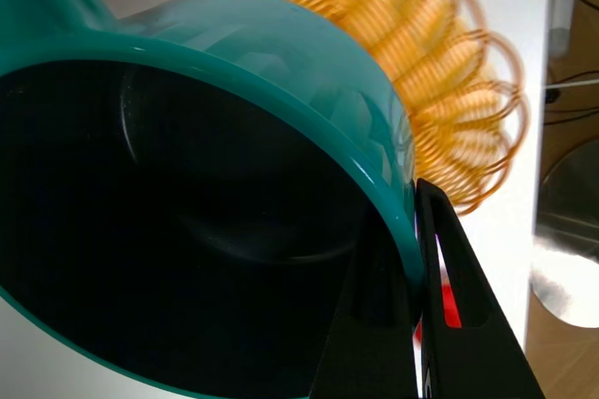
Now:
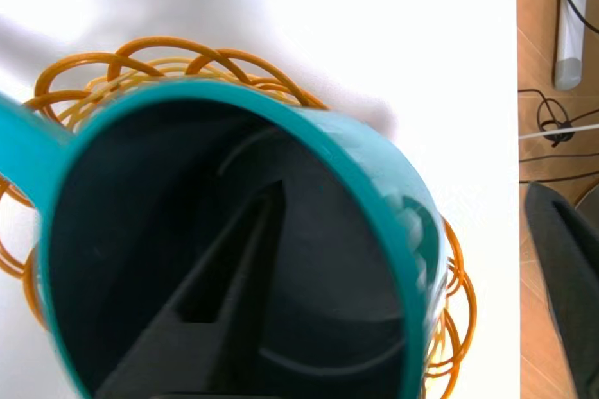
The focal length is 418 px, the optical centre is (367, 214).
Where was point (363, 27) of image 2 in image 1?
out of view
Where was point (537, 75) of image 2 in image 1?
hidden
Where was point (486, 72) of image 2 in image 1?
out of view
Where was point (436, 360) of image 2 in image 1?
[472, 197]
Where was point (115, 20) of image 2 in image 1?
out of view
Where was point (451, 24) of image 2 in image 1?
out of view
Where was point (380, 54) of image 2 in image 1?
out of view
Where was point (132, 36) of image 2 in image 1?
out of view
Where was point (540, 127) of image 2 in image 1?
hidden
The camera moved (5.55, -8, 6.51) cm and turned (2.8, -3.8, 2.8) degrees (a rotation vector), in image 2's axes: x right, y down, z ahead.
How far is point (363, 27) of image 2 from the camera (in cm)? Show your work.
In image 1: out of view, so can't triangulate
Depth ≈ 18.8 cm
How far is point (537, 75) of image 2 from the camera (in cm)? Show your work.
In image 1: hidden, so can't triangulate
Depth ≈ 98.3 cm
